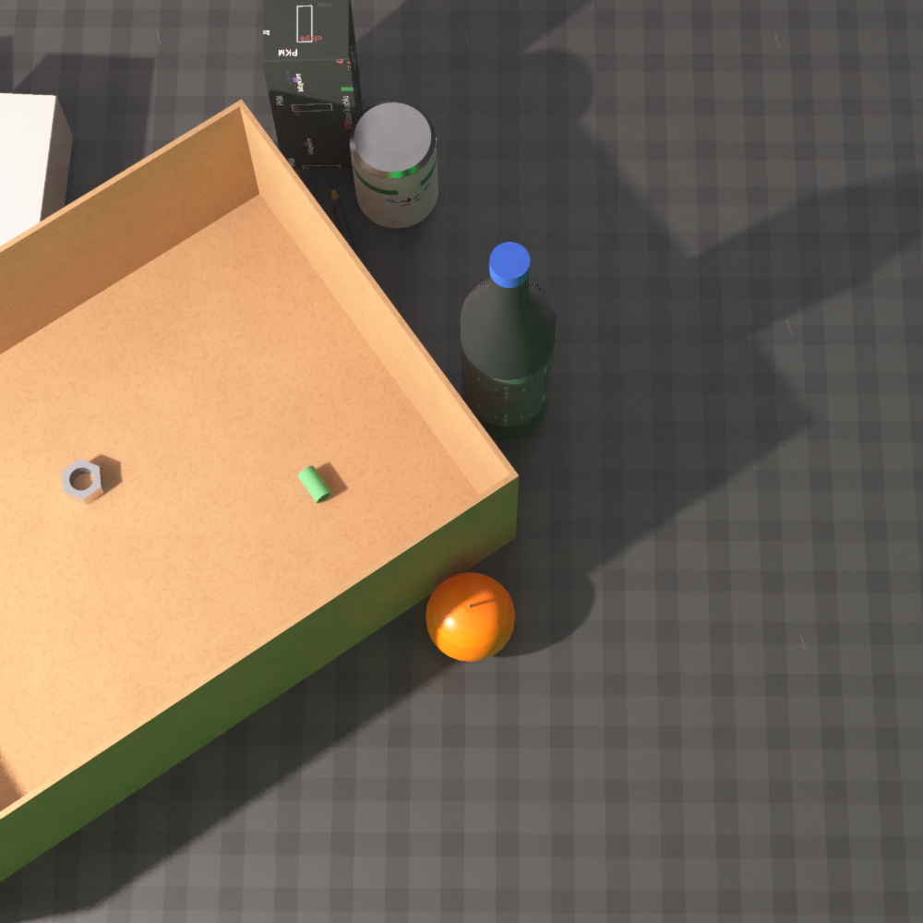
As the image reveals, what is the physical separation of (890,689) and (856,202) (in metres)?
0.446

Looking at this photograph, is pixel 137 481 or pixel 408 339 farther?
pixel 137 481

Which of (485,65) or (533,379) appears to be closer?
(533,379)

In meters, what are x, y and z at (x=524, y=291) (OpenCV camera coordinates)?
(0.048, -0.129, 1.634)

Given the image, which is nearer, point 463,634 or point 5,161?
point 463,634

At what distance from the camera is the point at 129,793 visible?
1776mm

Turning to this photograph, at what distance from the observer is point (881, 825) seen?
5.800 feet

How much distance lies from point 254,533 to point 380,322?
215mm

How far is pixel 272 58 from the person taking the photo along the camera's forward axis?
1.772 meters

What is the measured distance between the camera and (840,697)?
5.912ft

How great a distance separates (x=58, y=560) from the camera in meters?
1.843

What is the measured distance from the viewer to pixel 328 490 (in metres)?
1.846

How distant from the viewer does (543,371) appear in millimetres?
1752

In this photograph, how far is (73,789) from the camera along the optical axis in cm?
166.1

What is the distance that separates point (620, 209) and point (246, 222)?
1.102 ft

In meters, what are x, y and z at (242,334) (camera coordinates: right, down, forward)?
(-0.193, -0.112, 1.907)

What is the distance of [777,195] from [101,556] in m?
0.681

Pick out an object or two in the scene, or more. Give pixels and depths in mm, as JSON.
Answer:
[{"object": "box", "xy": [312, 79], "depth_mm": 1803}, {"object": "nut", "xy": [74, 473], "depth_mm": 1857}]
